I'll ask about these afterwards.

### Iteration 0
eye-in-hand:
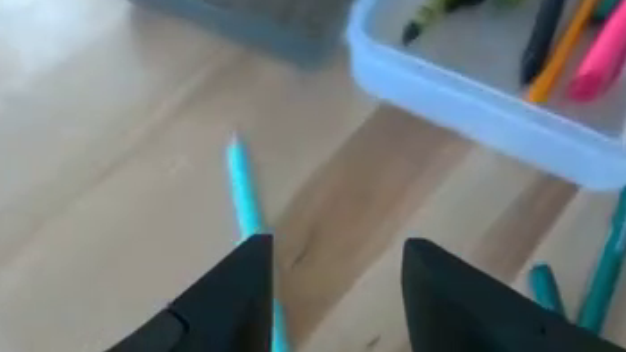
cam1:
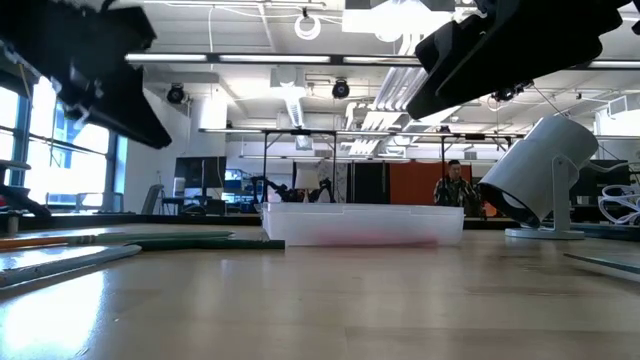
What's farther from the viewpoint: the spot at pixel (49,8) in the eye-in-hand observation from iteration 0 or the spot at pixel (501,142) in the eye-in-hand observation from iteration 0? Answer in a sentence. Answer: The spot at pixel (49,8) in the eye-in-hand observation from iteration 0 is further.
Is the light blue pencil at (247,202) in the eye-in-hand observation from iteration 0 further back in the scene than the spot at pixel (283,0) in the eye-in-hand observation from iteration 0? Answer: No.

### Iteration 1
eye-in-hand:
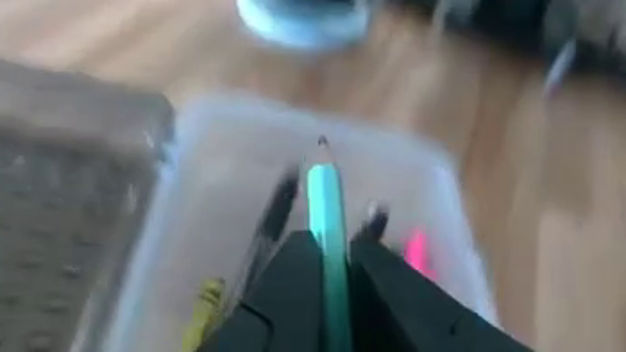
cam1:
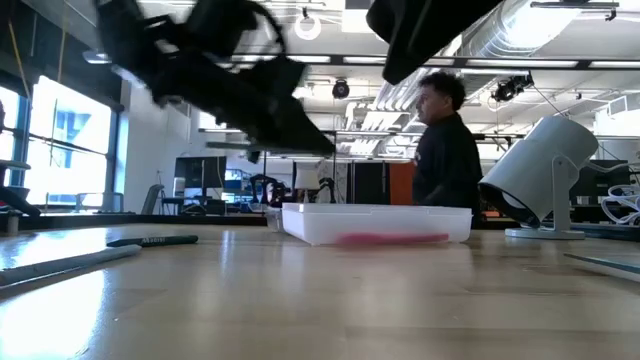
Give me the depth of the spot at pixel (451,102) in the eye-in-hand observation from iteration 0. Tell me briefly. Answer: Somewhere near 22.9 centimetres.
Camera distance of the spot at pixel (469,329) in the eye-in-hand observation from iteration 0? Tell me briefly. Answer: 7.7 centimetres.
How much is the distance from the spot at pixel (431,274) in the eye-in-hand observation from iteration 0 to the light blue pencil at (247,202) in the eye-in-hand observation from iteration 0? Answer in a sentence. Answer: That's roughly 14.9 centimetres.
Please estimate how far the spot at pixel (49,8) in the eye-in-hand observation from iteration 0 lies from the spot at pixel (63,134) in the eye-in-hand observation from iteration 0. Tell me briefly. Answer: Close to 8.3 centimetres.
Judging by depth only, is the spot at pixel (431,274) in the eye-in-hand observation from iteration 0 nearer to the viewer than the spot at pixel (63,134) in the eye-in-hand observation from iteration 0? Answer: Yes.
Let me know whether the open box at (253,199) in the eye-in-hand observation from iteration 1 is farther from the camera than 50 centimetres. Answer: No.
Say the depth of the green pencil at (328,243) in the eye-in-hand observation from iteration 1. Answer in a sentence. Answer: Its depth is about 9.8 centimetres.
